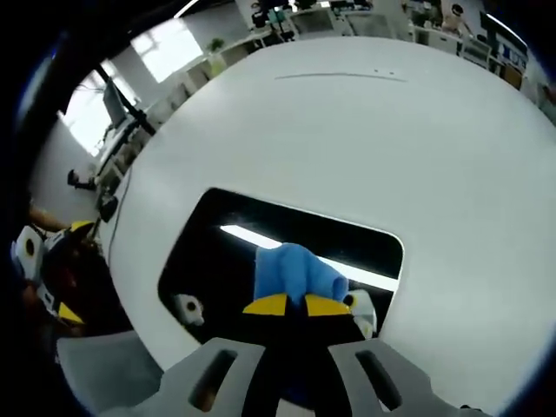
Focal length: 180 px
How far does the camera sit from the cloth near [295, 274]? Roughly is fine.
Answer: 12 cm.
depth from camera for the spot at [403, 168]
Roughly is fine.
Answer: 16 cm.
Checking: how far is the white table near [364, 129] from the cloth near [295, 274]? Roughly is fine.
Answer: 19 cm.
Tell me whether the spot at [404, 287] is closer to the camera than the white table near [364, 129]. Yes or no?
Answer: Yes.
